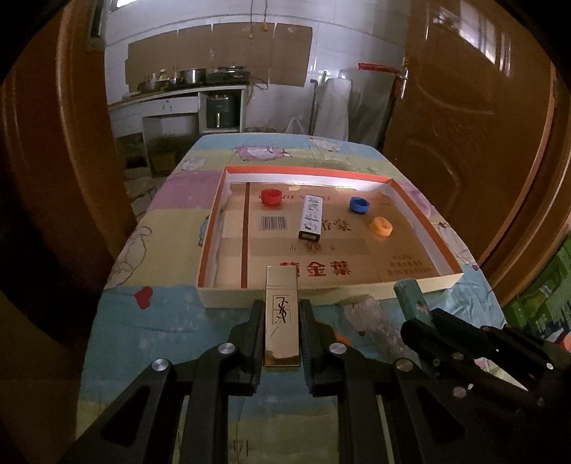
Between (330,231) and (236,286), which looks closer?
(236,286)

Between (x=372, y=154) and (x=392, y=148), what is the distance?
56.2 cm

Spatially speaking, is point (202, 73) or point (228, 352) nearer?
point (228, 352)

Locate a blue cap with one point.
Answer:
(358, 205)

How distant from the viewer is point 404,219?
31.3cm

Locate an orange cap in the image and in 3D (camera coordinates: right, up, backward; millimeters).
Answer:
(380,226), at (131, 30, -271)

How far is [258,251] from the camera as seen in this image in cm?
23.8

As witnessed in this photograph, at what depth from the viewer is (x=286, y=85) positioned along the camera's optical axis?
1598 millimetres

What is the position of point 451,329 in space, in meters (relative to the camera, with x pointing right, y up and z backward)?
(0.113, -0.054, -0.107)

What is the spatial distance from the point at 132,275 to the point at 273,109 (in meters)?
2.021

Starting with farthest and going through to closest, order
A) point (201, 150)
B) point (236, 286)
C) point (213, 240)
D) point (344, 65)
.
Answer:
1. point (344, 65)
2. point (201, 150)
3. point (213, 240)
4. point (236, 286)

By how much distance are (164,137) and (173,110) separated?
420 mm

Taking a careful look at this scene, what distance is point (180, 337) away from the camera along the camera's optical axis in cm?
16.2

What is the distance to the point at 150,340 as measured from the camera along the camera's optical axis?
15.3 centimetres

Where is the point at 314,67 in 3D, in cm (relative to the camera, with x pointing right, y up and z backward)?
(29.5, 168.0, -149.3)

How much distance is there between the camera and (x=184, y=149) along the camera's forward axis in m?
1.604

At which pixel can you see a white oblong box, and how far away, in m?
(312,220), 0.261 m

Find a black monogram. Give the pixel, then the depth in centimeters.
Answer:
(281, 317), 10.9 centimeters

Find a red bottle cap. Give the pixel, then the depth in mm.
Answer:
(270, 196), 295 mm

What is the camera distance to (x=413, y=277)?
23.3cm

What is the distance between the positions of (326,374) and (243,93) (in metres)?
1.685

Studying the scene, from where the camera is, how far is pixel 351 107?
1.506 metres
